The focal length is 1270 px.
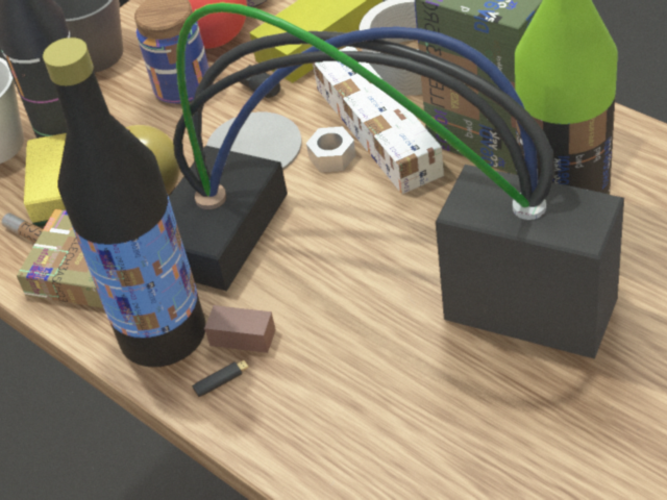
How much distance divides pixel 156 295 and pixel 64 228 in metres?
0.186

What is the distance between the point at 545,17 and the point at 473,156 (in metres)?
0.123

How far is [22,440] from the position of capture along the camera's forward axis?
6.041 feet

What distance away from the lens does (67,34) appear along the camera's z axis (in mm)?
1162

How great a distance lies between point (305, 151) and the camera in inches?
47.21

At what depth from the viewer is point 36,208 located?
45.49 inches

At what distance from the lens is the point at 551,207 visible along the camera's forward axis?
94.7 centimetres

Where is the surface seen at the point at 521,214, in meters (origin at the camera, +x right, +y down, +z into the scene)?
(0.139, -0.027, 0.940)

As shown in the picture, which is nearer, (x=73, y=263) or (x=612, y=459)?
(x=612, y=459)

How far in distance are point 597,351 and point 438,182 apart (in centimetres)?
23.5

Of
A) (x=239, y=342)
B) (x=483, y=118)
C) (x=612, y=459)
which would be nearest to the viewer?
(x=612, y=459)

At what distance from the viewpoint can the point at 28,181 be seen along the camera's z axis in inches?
46.01

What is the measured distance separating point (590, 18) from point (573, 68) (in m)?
0.037

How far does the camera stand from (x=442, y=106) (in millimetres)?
1137

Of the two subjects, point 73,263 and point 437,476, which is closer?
point 437,476

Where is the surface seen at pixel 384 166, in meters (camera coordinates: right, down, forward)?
(0.046, -0.077, 1.159)

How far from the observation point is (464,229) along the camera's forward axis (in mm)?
947

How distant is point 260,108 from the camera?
4.099ft

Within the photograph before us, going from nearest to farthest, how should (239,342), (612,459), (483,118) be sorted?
(612,459) → (239,342) → (483,118)

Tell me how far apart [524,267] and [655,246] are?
0.174 meters

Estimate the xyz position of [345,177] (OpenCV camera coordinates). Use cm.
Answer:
(1.1, -6.7, 116.9)

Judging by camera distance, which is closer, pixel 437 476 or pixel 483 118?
pixel 437 476

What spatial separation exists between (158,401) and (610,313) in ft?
1.206
